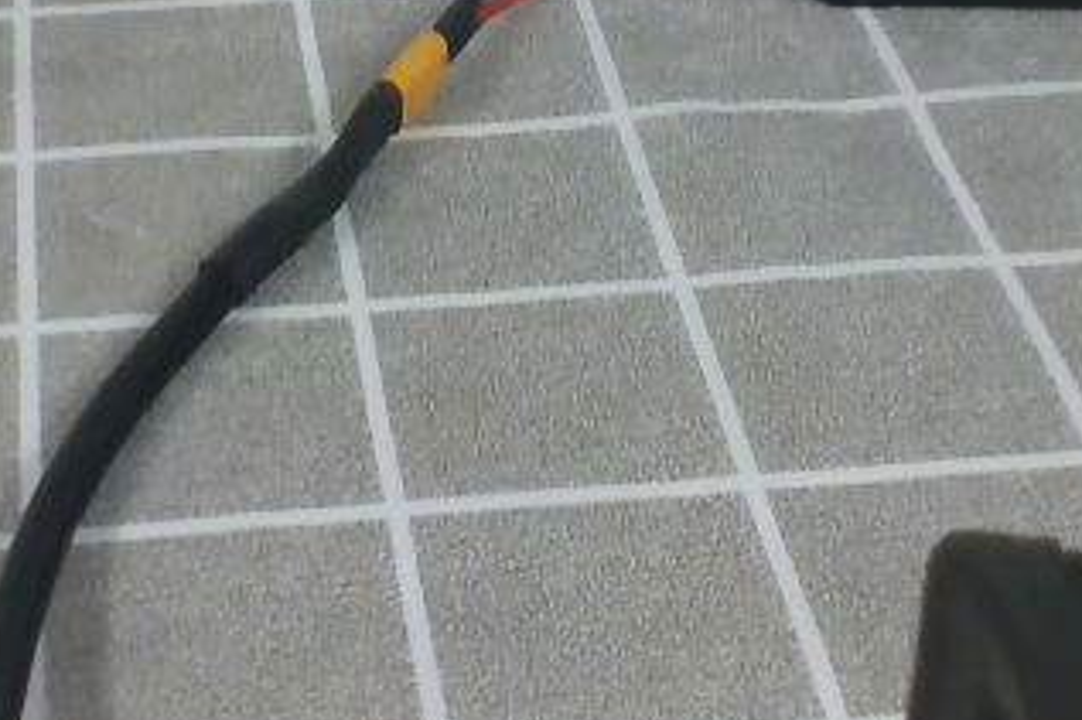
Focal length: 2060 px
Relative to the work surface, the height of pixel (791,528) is 0 centimeters.
